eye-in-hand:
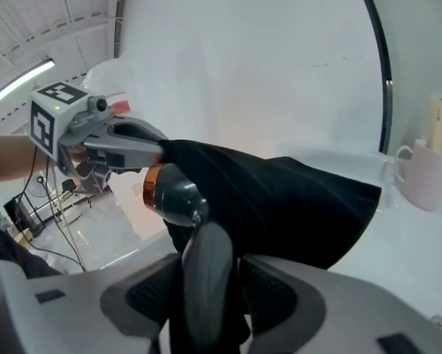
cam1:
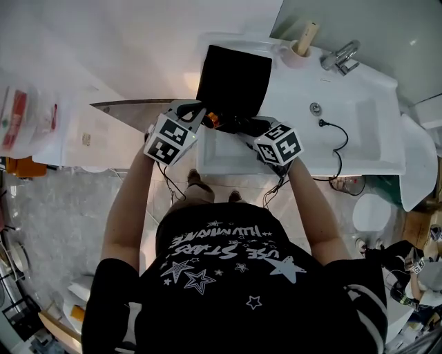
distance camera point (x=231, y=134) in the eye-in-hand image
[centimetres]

The scene depth at point (x=231, y=134) in the eye-in-hand image is 56.8 cm.

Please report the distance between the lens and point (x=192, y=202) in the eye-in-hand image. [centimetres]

The distance between the lens and point (x=192, y=202) in the eye-in-hand image is 11.3 cm.

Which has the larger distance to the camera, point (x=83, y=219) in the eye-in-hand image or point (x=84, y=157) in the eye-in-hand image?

Looking at point (x=83, y=219) in the eye-in-hand image and point (x=84, y=157) in the eye-in-hand image, the one further back is point (x=83, y=219) in the eye-in-hand image.

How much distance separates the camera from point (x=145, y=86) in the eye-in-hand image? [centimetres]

Point (x=145, y=86) in the eye-in-hand image is at a depth of 87.0 cm.

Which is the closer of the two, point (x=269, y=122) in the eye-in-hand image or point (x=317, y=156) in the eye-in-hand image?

From the camera's viewpoint, the closer of point (x=269, y=122) in the eye-in-hand image and point (x=317, y=156) in the eye-in-hand image is point (x=317, y=156) in the eye-in-hand image.

